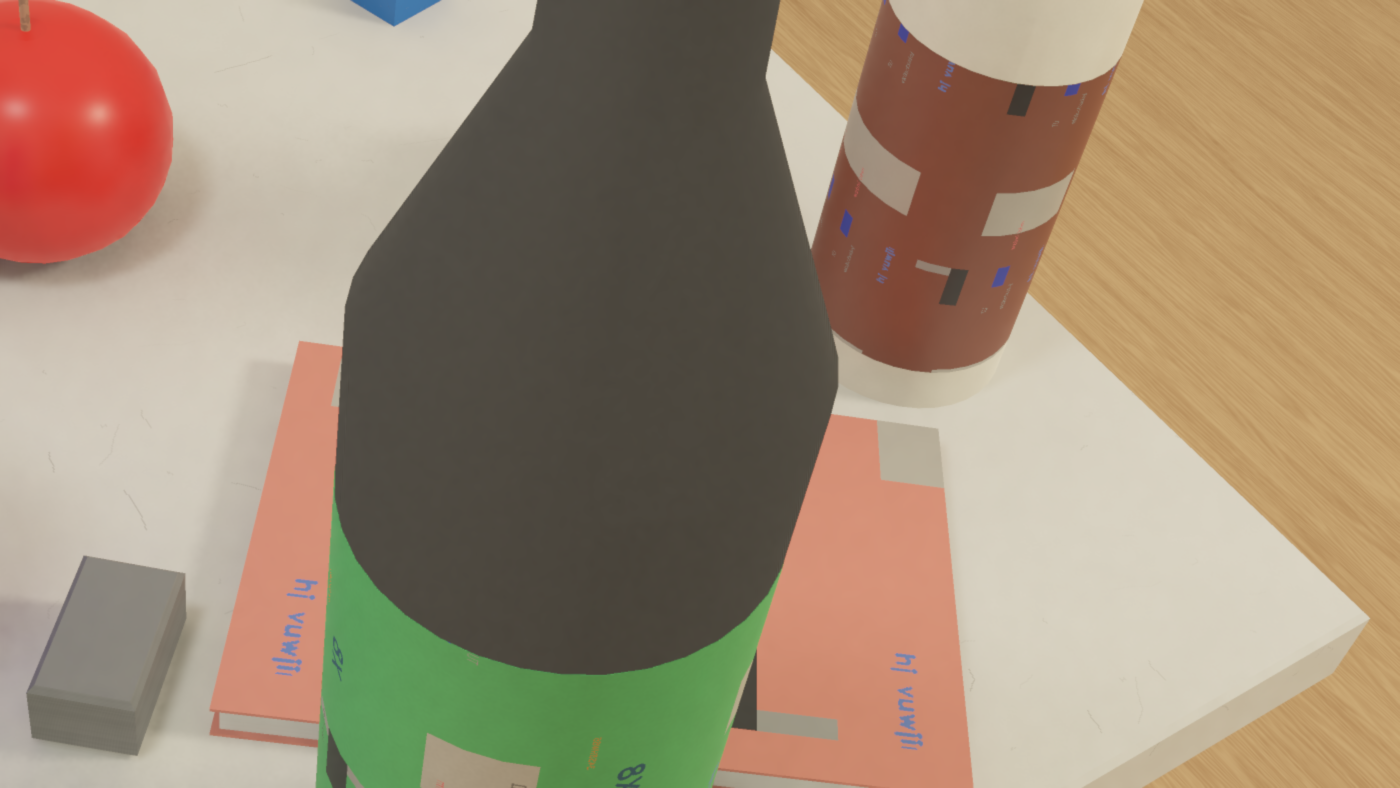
The block at pixel (107, 656) — depth? I need it in inches. Digits only.
=> 17.0
The point at (349, 568) — depth? I need it in inches. Digits only.
=> 11.9
The point at (618, 194) — depth? I need it in inches. Digits only.
=> 9.7
The point at (892, 726) — depth? I need it in inches. Digits only.
=> 18.4
The point at (978, 252) — depth? I need it in inches. Digits only.
=> 20.5
The point at (1035, 281) — depth? I need it in inches. Digits only.
=> 70.9
How far into the scene is the point at (1263, 691), counting from the camera? I need it in inches. Digits only.
=> 20.6
Distance of the point at (811, 286) from the lens? I need it in inches. Digits only.
=> 10.9
